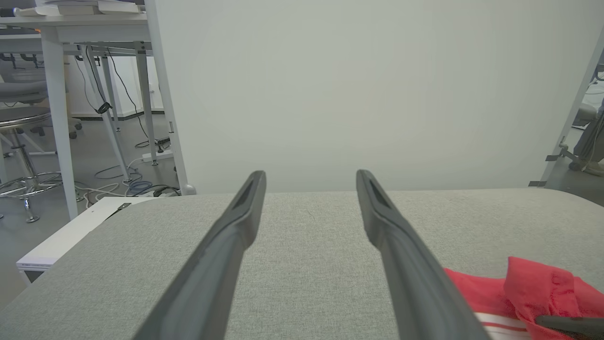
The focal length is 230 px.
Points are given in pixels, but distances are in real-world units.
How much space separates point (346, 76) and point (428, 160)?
1.214 feet

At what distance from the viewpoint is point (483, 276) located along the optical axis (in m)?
0.293

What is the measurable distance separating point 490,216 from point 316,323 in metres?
0.393

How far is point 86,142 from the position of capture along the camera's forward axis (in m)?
1.993

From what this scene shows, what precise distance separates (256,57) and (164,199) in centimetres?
42.2

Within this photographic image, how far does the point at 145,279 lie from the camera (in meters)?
0.294

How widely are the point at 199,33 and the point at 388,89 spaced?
52.7 cm

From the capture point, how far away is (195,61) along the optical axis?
0.622 meters

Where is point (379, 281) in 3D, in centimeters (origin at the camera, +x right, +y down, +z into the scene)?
(9.8, 15.0, 28.8)

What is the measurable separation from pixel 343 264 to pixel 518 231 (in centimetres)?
32.4

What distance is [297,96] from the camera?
2.139ft

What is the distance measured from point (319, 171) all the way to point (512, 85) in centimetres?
59.5

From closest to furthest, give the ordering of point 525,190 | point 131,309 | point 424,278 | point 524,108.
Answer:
point 424,278 < point 131,309 < point 525,190 < point 524,108

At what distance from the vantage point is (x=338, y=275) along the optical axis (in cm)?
29.7

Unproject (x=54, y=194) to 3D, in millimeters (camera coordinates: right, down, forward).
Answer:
(-1458, 191, 1290)

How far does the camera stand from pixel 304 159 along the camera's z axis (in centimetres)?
73.1

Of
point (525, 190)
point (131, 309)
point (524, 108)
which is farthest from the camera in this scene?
point (524, 108)

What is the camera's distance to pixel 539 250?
0.336 meters

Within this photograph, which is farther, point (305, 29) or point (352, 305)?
point (305, 29)

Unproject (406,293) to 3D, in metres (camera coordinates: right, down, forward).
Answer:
(0.029, 0.036, 0.062)

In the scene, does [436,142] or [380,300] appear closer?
[380,300]

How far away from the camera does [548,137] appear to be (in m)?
0.673

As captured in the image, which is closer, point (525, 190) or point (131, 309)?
point (131, 309)
